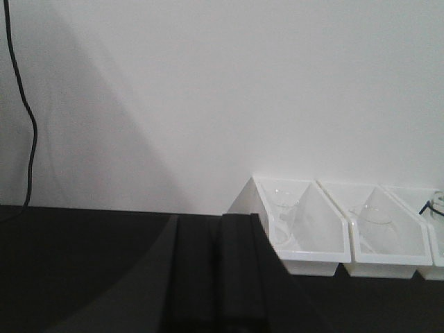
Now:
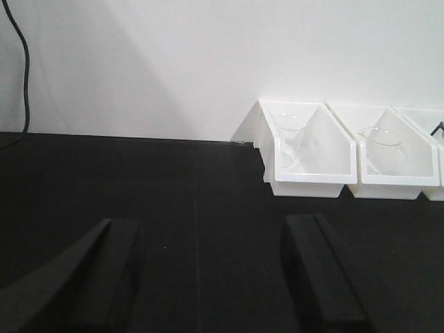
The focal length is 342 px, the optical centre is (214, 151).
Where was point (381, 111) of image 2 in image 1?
[370, 189]
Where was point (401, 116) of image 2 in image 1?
[389, 194]
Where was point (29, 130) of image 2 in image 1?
[29, 204]
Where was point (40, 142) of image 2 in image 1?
[38, 216]
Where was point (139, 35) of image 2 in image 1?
[142, 116]
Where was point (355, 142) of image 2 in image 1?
[346, 220]
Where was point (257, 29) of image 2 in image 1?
[250, 113]
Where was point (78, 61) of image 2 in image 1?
[83, 139]
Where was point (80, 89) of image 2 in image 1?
[82, 165]
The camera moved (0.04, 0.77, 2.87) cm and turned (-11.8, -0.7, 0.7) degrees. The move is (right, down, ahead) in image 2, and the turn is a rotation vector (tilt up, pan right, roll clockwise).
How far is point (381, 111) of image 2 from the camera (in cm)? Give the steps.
Same point in image 1: (370, 189)
Lens distortion: small
Without the rotation = (370, 189) rotated by (11.8, 0.7, -0.7) degrees = (375, 116)
Disparity in x = 375 − 381 = -6 px, too small to triangulate
Depth ≈ 79.4 cm
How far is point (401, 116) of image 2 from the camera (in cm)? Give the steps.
Same point in image 1: (389, 194)
Lens distortion: small
Without the rotation = (389, 194) rotated by (11.8, 0.7, -0.7) degrees = (394, 121)
Disparity in x = 394 − 401 = -7 px, too small to triangulate
Depth ≈ 75.2 cm
